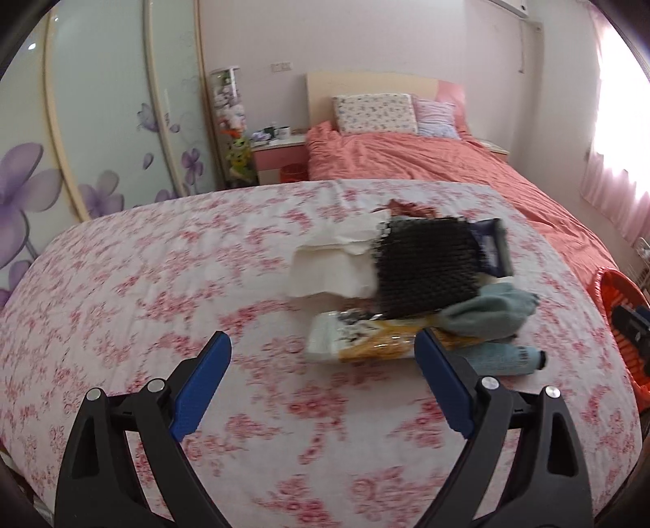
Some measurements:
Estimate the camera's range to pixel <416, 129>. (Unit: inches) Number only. 68.6
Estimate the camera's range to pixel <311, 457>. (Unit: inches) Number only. 4.9
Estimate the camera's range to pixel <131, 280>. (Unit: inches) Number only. 10.1
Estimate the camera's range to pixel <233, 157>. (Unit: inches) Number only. 75.3
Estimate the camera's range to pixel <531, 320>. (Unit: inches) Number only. 7.3
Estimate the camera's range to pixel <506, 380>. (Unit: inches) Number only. 5.8
